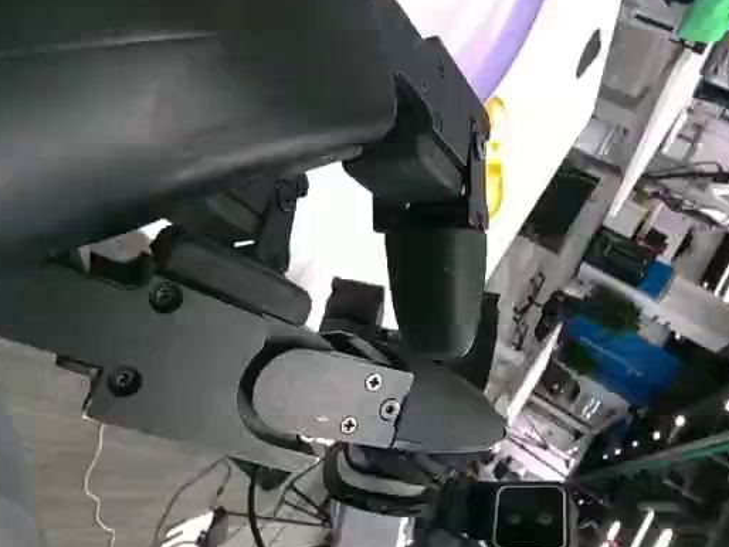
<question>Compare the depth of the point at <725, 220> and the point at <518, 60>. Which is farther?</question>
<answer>It would be the point at <725, 220>.</answer>
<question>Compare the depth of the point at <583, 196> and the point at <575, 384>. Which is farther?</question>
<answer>It would be the point at <575, 384>.</answer>
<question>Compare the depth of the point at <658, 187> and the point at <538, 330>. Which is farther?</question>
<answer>It would be the point at <538, 330>.</answer>
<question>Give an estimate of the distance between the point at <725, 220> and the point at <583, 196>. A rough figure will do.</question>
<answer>Close to 0.5 m.</answer>
